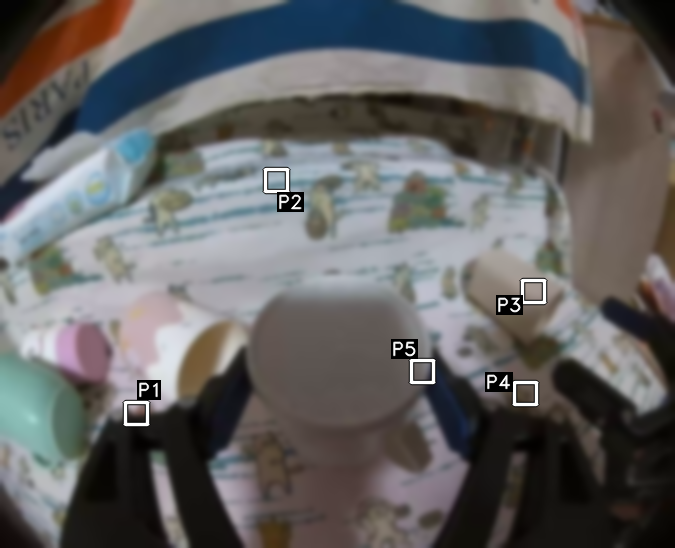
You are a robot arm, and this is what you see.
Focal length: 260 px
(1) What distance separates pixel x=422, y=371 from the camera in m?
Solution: 0.092
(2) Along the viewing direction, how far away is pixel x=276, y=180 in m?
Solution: 0.188
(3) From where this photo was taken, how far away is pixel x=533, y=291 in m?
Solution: 0.208
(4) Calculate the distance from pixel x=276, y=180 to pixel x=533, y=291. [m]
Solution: 0.263
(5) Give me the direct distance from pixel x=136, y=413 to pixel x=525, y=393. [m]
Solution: 0.359
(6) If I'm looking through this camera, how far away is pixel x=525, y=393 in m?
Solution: 0.177
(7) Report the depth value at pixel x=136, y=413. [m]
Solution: 0.160
